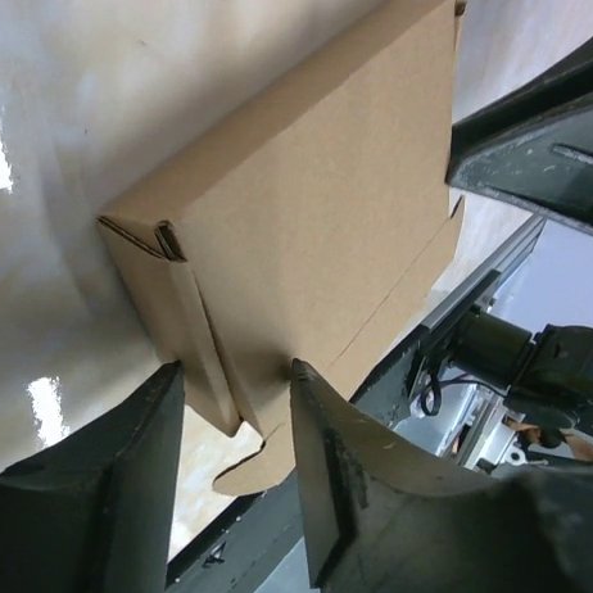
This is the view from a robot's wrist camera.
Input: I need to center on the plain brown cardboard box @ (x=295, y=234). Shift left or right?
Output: right
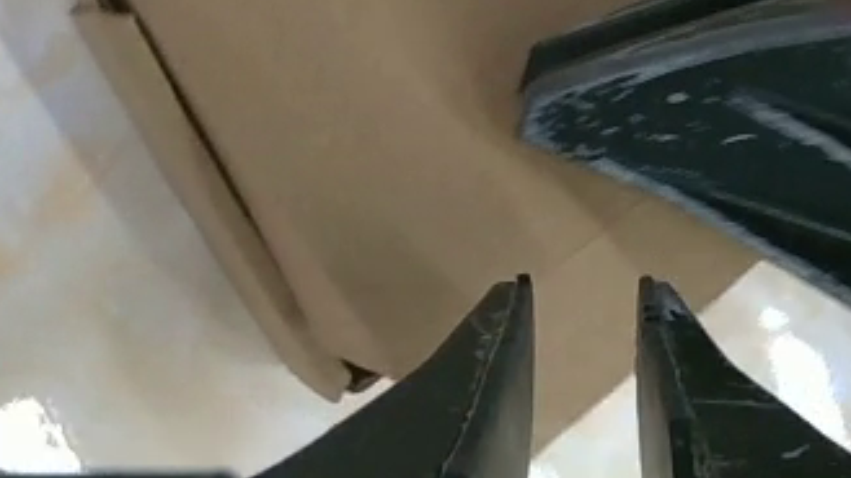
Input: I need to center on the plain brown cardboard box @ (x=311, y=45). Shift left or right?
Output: left
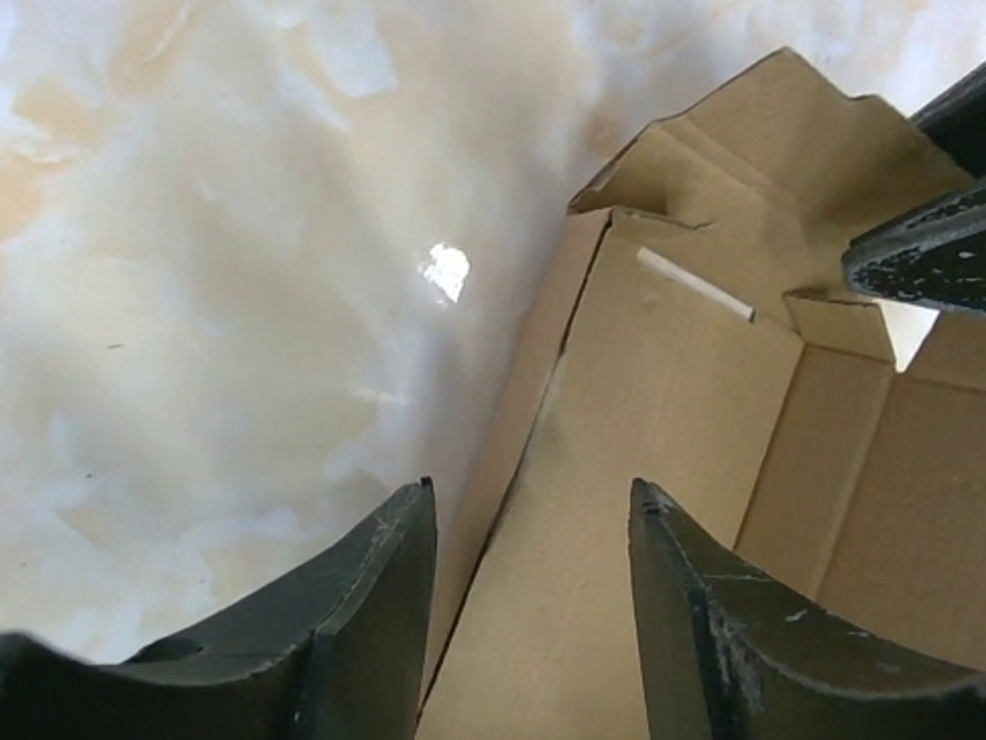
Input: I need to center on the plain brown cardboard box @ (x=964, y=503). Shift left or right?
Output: right
